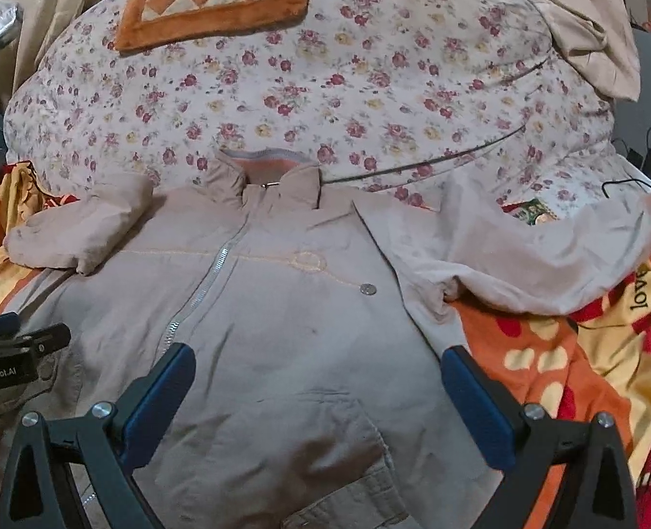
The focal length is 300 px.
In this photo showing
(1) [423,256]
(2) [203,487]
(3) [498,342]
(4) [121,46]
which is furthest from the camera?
(4) [121,46]

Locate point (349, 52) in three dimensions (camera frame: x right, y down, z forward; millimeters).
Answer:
(44, -361, 411)

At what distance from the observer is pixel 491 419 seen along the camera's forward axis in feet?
0.22

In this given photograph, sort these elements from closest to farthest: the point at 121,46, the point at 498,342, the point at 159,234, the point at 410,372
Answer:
the point at 410,372
the point at 498,342
the point at 159,234
the point at 121,46

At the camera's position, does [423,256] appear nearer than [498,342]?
No

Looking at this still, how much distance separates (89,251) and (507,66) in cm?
72.1

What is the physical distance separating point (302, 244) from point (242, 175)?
0.552 feet

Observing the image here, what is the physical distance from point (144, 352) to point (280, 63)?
1.557 ft

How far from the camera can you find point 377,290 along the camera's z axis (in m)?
0.26

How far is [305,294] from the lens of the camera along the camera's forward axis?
0.26 m

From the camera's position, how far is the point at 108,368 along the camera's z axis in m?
0.17

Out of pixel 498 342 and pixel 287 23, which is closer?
pixel 498 342

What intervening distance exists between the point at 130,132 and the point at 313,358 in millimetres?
522

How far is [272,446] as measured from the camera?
126 mm

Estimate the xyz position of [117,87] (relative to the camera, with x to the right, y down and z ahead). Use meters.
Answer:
(-0.422, -0.363, 0.414)

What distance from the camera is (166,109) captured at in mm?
419

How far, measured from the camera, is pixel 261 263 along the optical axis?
289mm

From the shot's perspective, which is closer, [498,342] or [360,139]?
[498,342]

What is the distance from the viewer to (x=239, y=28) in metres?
0.38

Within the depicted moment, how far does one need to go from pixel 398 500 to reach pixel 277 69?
562 mm

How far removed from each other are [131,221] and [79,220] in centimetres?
7.9

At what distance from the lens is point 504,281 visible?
0.768 ft

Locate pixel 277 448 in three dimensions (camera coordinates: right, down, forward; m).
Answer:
(-0.023, 0.091, 0.125)
